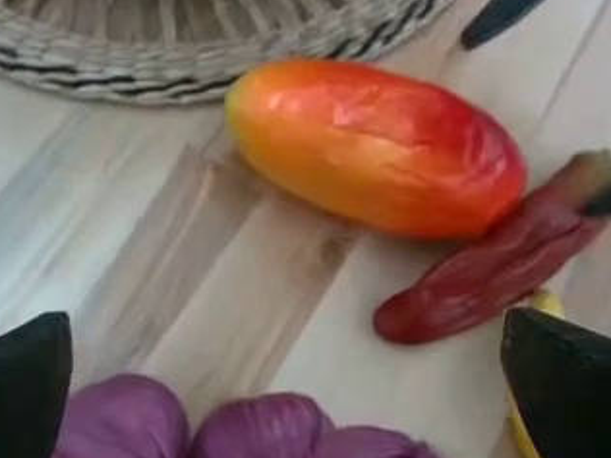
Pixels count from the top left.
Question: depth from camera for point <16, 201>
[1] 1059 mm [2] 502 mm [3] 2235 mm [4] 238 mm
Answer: 4

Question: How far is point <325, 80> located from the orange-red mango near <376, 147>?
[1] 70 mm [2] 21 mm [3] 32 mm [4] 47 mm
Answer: 3

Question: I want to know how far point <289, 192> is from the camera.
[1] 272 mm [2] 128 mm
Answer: 1

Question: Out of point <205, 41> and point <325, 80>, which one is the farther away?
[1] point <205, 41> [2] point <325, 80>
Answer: 1

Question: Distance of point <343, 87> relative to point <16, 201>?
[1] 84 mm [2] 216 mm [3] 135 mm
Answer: 3

